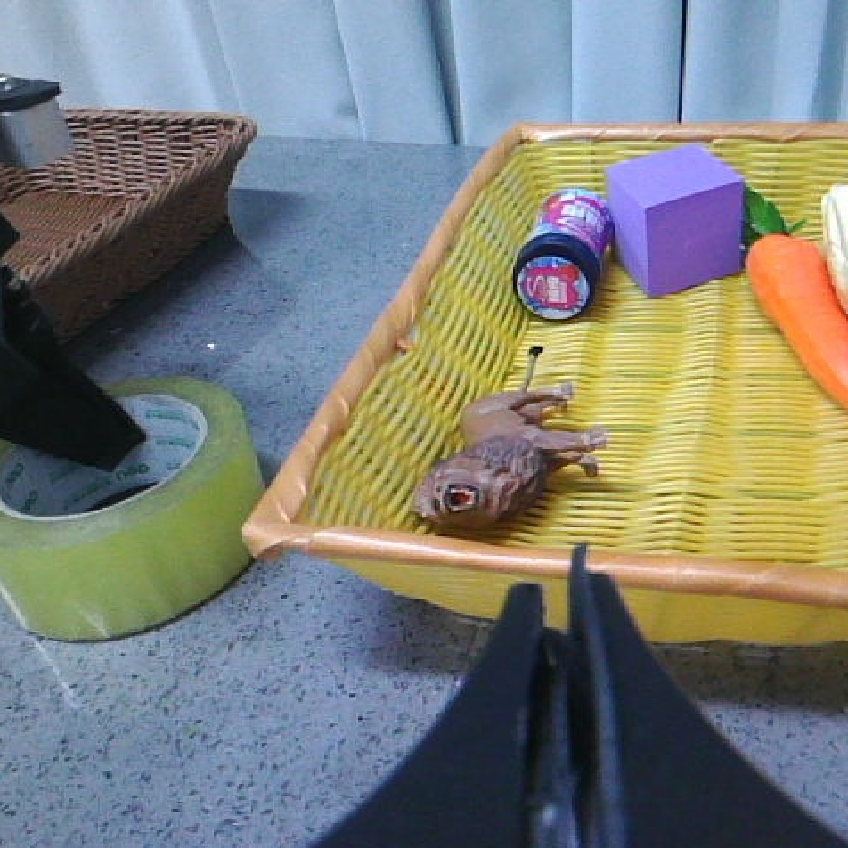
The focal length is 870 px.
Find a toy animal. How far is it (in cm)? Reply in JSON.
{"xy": [494, 480], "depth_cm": 33.7}
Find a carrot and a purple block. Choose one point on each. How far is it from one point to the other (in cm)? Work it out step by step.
Carrot: at (788, 268), depth ≈ 45.9 cm
Purple block: at (677, 196), depth ≈ 47.7 cm
Gap in the image plane ≈ 6.9 cm
Depth gap = 47.7 − 45.9 = 1.8 cm
Straight-line distance = √(gap in the image plane² + depth gap²) = √(6.9² + 1.8²) = 7.1 cm
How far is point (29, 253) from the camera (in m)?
0.594
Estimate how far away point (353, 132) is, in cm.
78.0
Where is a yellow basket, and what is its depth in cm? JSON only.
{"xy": [749, 515], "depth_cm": 36.2}
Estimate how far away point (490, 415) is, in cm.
38.0
